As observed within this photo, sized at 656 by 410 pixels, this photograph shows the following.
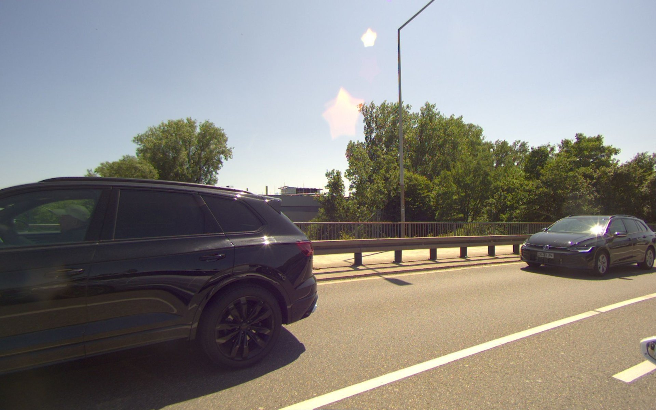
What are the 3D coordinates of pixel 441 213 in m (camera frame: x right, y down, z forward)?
(14.48, 0.70, 43.70)

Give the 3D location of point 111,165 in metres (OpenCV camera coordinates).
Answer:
(-49.77, -9.10, 76.36)

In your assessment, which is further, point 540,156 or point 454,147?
point 454,147

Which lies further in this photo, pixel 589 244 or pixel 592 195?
pixel 592 195

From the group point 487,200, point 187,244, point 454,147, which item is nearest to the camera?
point 187,244

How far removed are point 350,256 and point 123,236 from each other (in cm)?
722

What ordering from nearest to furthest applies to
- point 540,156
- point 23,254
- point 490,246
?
point 23,254
point 490,246
point 540,156

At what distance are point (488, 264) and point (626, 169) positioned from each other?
957 inches

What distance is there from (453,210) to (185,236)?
45841 millimetres

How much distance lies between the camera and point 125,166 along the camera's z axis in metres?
70.1

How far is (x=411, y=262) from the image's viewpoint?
29.1ft

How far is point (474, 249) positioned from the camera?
38.2 ft

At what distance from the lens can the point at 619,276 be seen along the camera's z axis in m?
7.75

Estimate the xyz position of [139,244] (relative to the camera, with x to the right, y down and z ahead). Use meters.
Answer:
(-1.56, 0.29, 2.76)

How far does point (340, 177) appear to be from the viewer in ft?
149

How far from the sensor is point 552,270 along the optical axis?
8.53m

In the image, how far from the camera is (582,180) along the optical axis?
92.0 ft

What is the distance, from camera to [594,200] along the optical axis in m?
28.5

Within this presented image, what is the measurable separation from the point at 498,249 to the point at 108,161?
85815 mm

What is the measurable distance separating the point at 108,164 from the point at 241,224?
88222mm

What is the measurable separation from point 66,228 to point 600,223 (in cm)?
1197

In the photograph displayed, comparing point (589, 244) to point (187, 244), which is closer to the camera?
point (187, 244)

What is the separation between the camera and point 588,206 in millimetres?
25013
